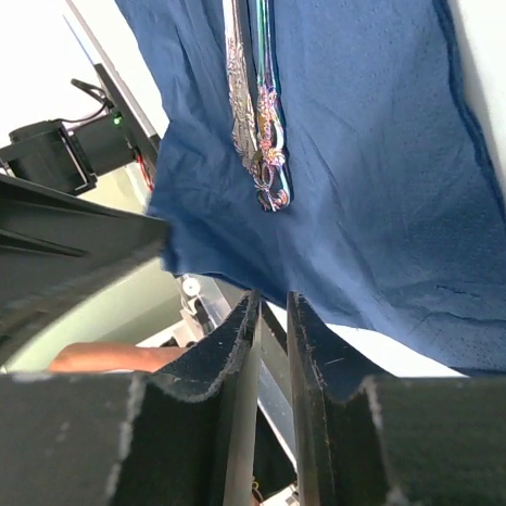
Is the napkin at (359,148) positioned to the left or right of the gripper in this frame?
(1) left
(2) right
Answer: (2)
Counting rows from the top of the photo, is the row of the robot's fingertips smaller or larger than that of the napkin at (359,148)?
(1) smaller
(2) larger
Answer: (2)
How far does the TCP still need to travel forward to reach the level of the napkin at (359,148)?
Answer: 1.2 cm
